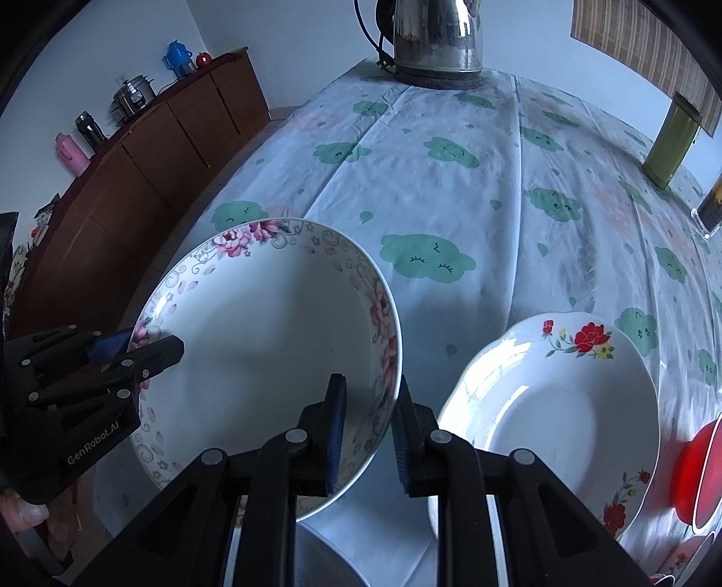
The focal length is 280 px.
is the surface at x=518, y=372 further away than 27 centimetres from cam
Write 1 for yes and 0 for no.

0

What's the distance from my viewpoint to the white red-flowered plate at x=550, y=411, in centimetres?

About 14.3 centimetres.

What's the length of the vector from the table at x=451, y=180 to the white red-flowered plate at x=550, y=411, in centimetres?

About 21.2 centimetres.

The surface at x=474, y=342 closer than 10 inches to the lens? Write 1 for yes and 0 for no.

1

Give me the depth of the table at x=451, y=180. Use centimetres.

About 23.2 centimetres.

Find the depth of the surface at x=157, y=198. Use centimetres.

About 126.9 centimetres.

